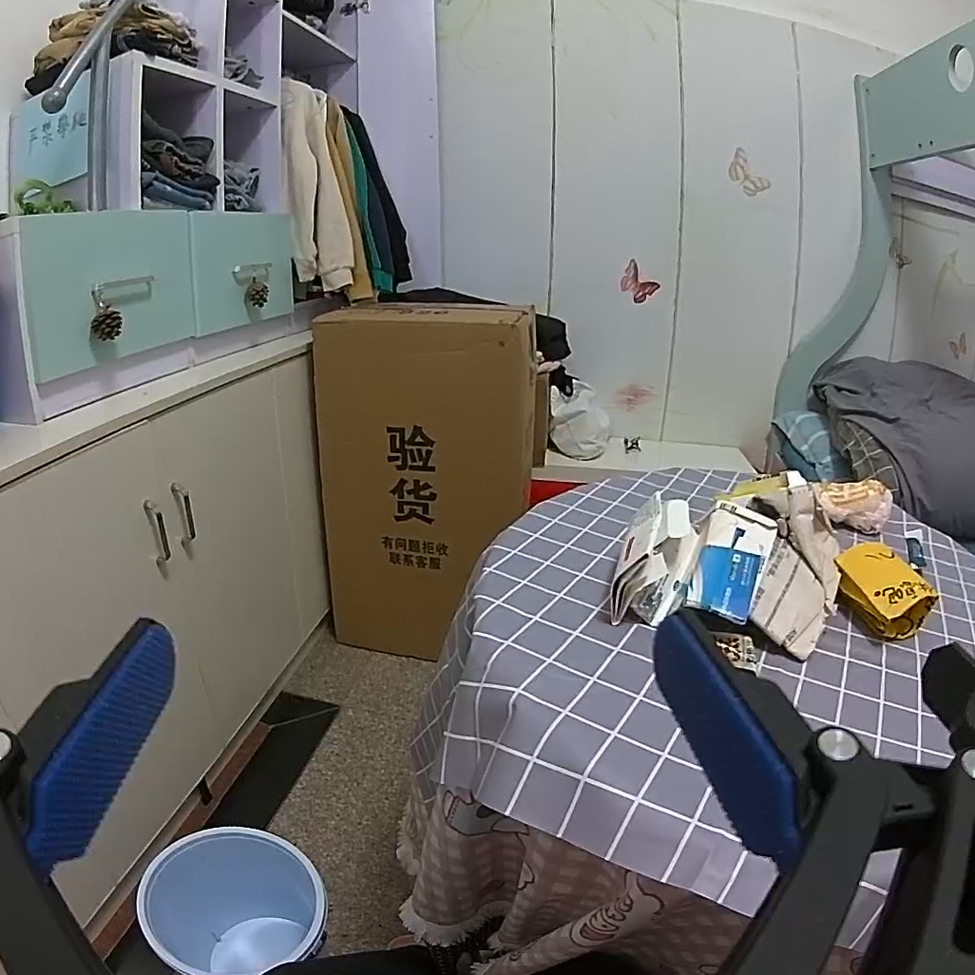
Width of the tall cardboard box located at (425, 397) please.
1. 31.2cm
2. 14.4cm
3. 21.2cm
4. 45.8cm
4.
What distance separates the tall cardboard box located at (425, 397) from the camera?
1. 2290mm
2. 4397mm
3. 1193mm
3.
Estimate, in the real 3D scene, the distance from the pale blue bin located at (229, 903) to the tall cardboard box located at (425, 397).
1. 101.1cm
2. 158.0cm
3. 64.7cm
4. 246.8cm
1.
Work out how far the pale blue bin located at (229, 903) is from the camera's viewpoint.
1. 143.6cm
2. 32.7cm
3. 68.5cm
3.
